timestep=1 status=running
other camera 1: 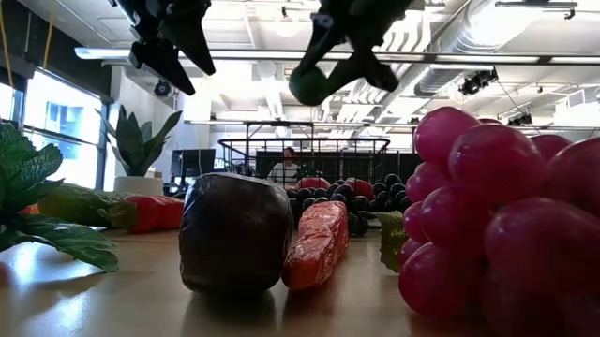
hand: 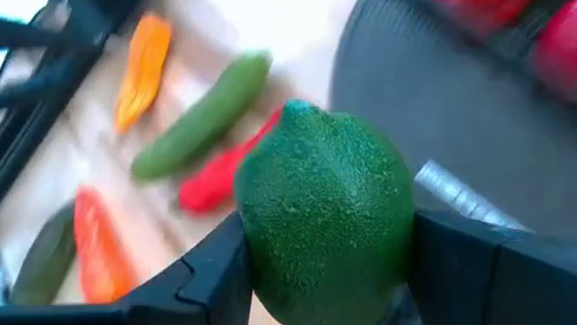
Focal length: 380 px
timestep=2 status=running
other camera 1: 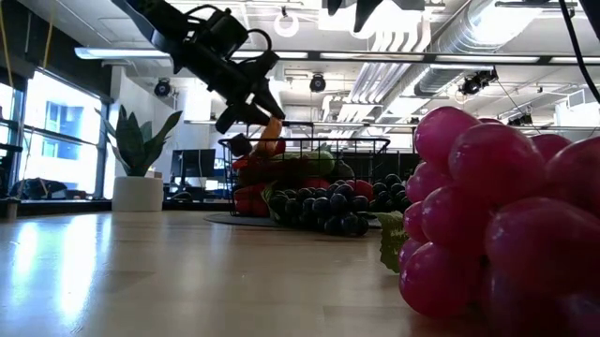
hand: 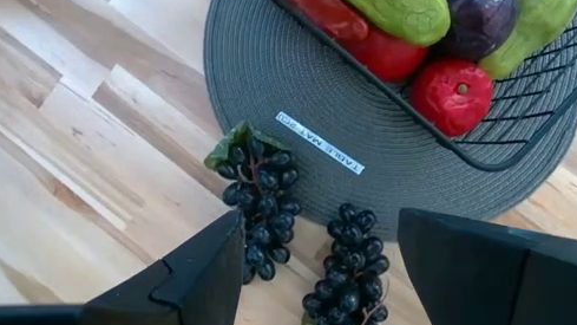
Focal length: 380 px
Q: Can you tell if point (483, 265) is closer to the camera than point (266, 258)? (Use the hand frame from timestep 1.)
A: Yep
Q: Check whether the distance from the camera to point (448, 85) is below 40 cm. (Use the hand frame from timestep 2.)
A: Yep
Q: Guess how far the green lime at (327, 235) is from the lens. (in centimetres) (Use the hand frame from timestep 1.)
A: 8.5 cm
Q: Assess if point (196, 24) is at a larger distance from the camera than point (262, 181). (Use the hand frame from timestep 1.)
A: Yep
